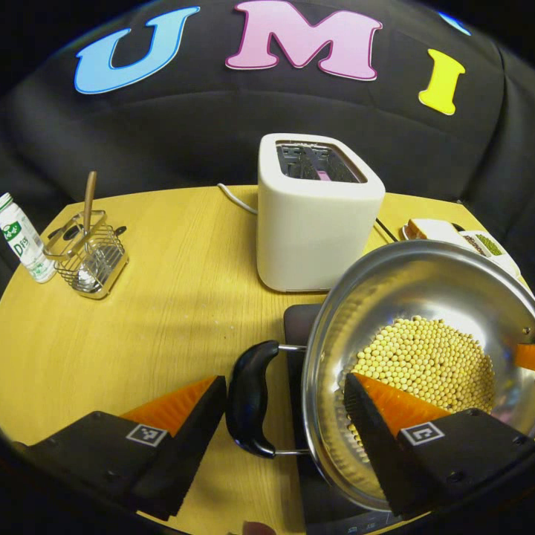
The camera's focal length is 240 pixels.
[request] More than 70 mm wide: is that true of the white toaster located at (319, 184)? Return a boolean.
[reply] true
